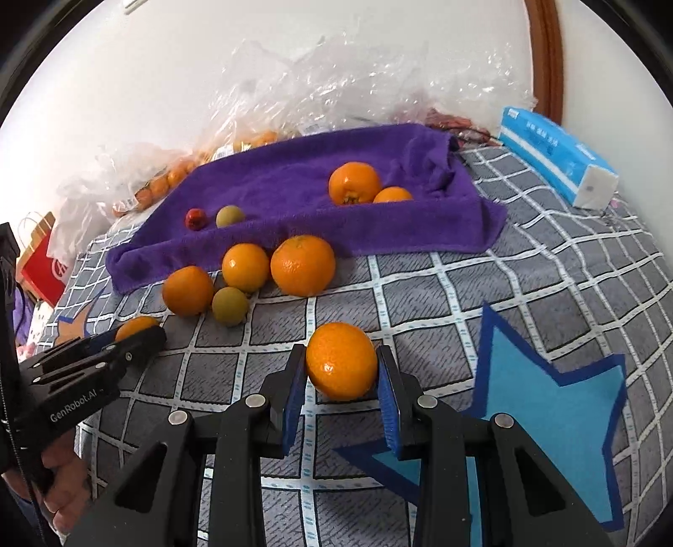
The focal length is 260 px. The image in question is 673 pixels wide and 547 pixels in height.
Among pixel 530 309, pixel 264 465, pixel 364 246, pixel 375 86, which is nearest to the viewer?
pixel 264 465

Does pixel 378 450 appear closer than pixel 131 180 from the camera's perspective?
Yes

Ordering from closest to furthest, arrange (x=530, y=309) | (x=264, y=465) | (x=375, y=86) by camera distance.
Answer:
(x=264, y=465)
(x=530, y=309)
(x=375, y=86)

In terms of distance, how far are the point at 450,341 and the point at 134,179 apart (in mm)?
500

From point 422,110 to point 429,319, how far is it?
0.30 metres

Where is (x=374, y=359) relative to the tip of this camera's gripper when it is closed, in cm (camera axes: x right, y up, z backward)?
(1.3, 0.6, 2.5)

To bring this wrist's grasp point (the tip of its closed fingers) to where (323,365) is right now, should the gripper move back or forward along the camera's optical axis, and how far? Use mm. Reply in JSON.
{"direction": "back", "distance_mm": 30}

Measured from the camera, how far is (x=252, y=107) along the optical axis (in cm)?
33.4

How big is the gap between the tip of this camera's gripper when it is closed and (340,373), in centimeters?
3.3

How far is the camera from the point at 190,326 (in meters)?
0.16

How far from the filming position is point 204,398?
0.12 m

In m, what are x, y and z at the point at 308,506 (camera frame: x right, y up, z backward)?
(-0.014, -0.091, -0.078)

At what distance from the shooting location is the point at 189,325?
0.17 metres

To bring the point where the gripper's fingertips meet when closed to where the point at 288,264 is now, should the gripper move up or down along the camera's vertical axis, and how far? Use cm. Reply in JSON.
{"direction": "up", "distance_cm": 5.0}

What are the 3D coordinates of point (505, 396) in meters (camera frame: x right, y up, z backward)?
(0.079, -0.053, -0.098)

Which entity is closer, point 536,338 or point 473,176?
point 536,338

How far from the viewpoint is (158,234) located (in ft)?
0.78

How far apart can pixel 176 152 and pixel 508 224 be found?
1.764ft

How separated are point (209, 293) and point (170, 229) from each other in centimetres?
15.8

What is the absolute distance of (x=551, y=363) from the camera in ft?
0.33

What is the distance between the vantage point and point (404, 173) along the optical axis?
0.797ft

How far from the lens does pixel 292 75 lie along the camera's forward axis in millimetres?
309

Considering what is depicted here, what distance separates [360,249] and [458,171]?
0.351 feet

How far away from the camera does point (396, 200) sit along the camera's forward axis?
158 millimetres

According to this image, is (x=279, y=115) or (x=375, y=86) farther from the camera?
(x=279, y=115)

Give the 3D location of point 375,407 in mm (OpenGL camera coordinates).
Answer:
(16, -57, -111)

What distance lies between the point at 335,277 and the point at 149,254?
171 millimetres
